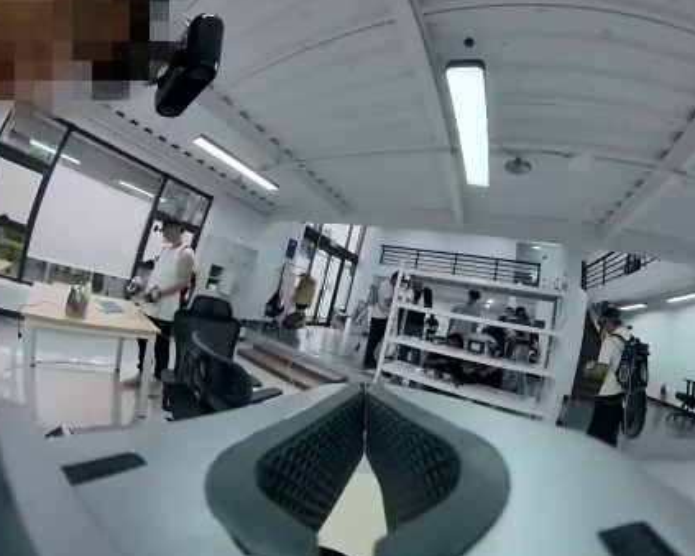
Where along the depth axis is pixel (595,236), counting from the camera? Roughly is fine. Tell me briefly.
237 cm, roughly.

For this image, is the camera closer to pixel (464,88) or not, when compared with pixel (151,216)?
Yes.

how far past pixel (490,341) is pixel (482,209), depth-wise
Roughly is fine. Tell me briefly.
Approximately 46 cm.

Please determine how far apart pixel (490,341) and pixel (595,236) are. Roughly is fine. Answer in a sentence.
My estimate is 204 cm.

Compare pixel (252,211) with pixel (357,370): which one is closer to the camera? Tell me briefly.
pixel (357,370)

